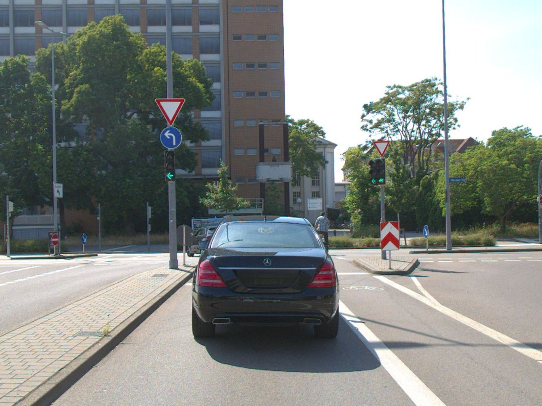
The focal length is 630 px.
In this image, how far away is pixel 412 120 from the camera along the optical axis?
70.0 metres

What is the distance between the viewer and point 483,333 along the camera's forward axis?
332 inches

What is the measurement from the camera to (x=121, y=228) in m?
66.6

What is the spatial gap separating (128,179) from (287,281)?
50253 mm

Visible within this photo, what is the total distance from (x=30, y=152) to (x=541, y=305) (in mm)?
50133

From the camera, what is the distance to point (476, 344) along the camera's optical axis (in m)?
7.69

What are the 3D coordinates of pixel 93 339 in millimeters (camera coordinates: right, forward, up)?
(-2020, 7142, -1485)

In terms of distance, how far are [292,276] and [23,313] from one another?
5.56 meters

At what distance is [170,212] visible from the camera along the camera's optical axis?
63446 millimetres

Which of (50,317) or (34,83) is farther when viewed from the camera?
(34,83)

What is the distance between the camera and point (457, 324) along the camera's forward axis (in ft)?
30.0

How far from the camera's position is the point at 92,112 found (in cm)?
5572

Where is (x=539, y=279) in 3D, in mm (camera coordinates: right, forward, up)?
(6556, 15402, -1783)

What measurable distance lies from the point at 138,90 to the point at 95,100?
377cm

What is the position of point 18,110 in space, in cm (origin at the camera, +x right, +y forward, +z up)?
(-2147, 5360, 749)

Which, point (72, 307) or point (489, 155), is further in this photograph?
point (489, 155)

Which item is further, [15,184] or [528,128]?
[15,184]

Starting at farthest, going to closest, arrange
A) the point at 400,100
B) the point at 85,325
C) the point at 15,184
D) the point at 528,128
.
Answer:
1. the point at 400,100
2. the point at 15,184
3. the point at 528,128
4. the point at 85,325

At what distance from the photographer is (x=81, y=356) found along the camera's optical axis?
6443mm

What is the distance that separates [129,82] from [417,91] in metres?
31.1

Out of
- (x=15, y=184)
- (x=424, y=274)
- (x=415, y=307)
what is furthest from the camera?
(x=15, y=184)

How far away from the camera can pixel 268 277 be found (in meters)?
6.99

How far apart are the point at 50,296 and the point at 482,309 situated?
8219 millimetres
